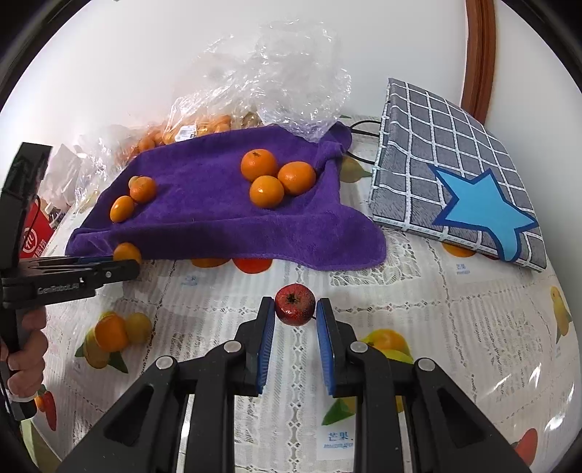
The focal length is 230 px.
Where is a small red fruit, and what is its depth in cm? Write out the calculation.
Pixel: (295, 304)
Endpoints: (295, 283), (295, 326)
Apparent span = 326 - 283 = 43 px
Actual span ~ 2.3 cm
Distance from the camera = focal length * actual span / apparent span = 230 * 2.3 / 43 = 12.3 cm
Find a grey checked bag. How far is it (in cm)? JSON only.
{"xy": [455, 164], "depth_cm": 22.8}
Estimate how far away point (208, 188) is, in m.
0.260
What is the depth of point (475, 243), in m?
0.161
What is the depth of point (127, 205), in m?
0.232
